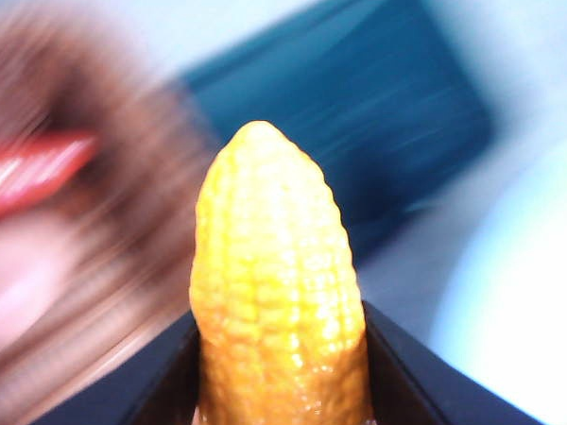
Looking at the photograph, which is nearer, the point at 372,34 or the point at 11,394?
the point at 11,394

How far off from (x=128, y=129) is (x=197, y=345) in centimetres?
14.4

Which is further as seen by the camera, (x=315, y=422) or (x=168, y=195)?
(x=168, y=195)

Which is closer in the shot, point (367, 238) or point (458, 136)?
point (367, 238)

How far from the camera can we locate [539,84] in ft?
1.29

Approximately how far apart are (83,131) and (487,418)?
8.91 inches

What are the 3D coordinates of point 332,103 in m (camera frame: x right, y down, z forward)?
(0.036, -0.081, 0.318)

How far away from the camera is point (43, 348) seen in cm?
22.8

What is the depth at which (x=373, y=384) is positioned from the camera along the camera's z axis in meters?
0.10

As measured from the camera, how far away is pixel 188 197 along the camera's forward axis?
0.727 feet

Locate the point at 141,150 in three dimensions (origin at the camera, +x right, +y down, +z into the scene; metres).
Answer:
(-0.071, -0.031, 0.215)

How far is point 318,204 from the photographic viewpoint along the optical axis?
108 millimetres

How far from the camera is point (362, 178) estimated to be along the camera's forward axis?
12.41 inches

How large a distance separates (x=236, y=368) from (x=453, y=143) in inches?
11.91

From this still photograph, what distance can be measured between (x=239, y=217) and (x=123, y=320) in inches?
6.81

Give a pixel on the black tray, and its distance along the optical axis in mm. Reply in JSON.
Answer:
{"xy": [352, 126], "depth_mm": 321}

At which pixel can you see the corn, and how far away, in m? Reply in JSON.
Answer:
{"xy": [279, 306], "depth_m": 0.096}

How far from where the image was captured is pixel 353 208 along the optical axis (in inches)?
12.13

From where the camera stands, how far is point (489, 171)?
0.36 m
